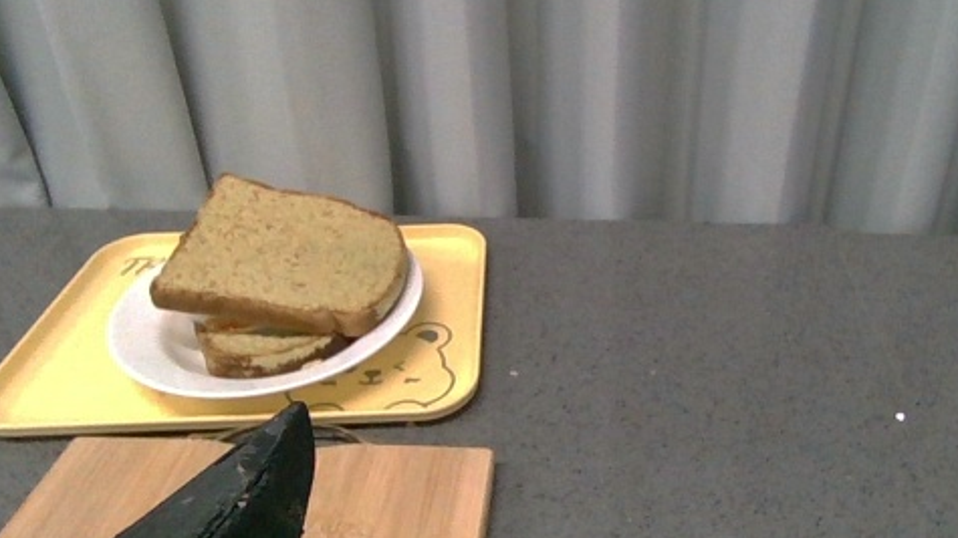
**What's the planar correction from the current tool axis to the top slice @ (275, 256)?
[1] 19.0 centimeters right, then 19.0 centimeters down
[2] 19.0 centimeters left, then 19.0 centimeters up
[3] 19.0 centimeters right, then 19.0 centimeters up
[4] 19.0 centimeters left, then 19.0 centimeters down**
[4]

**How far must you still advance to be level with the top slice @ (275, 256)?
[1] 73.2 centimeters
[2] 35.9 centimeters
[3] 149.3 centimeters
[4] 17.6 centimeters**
[2]

